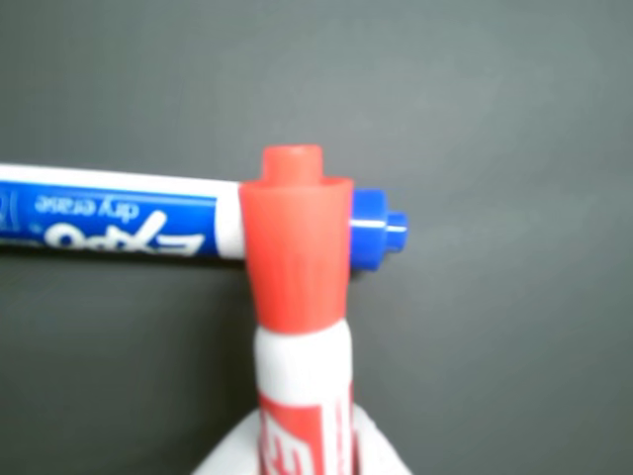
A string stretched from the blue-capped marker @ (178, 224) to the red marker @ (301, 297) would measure 3.3 cm.
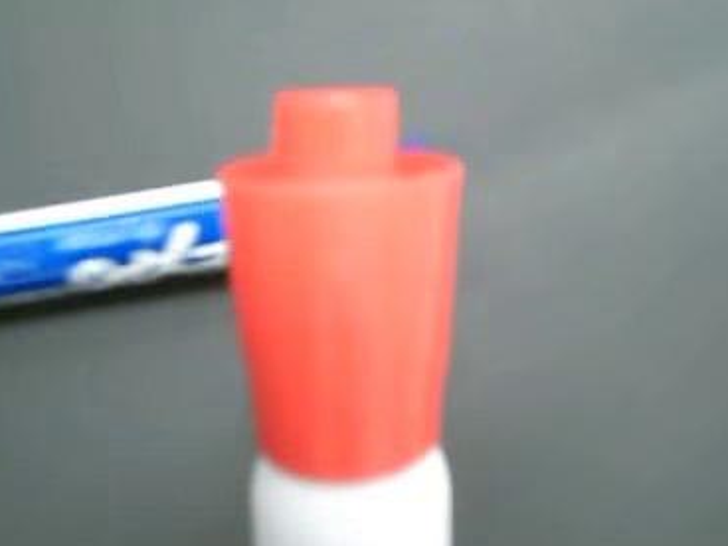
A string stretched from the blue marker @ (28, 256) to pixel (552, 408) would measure 10.4 cm.
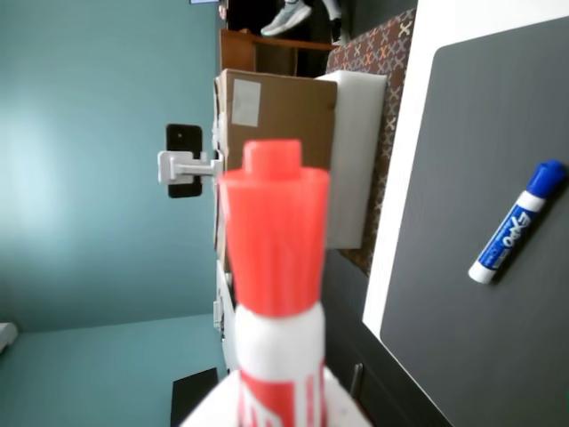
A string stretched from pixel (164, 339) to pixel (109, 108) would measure 201.8 cm.
